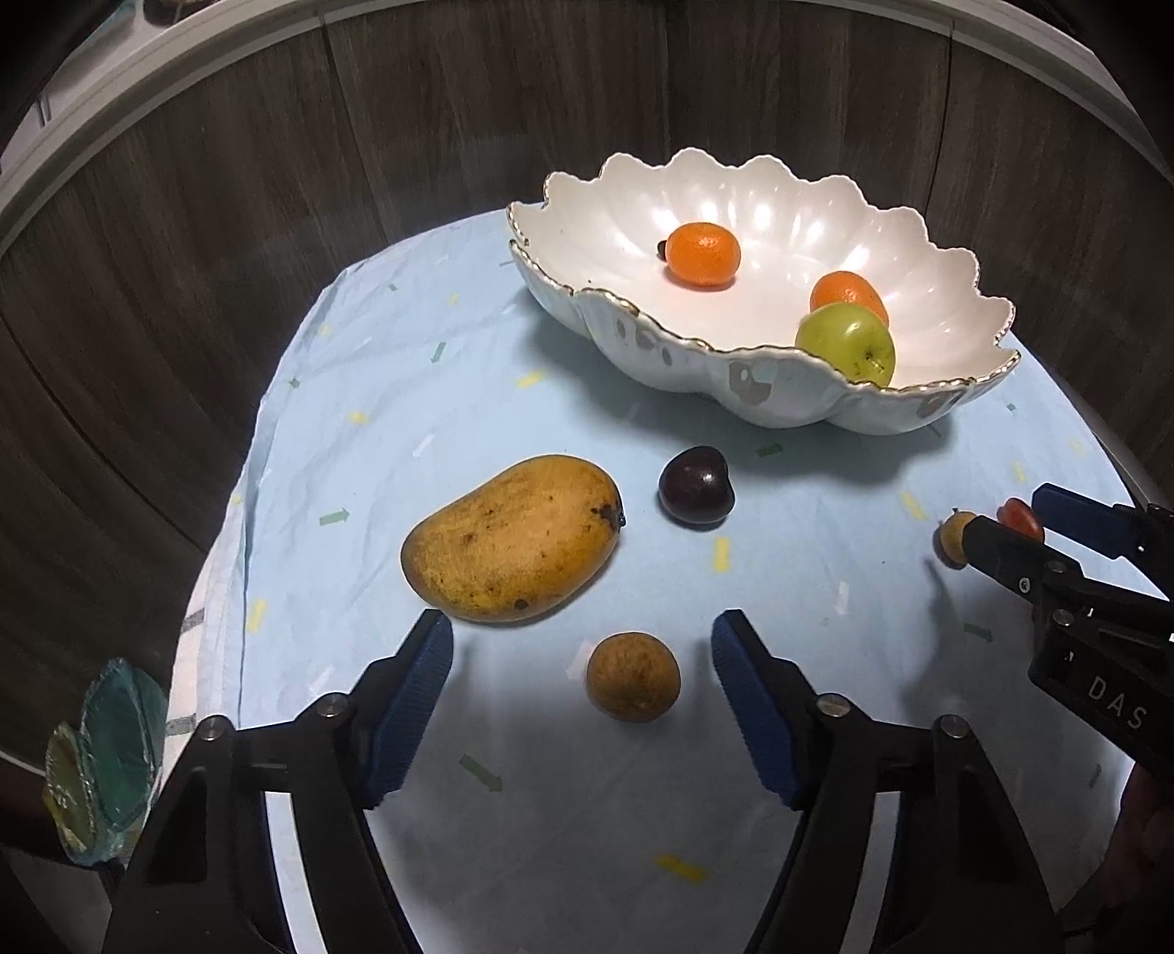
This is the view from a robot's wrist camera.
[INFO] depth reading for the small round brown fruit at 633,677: 11.6cm
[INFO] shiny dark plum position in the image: 695,486
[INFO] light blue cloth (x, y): 470,368
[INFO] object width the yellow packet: No yellow packet in view
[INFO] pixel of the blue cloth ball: Not found
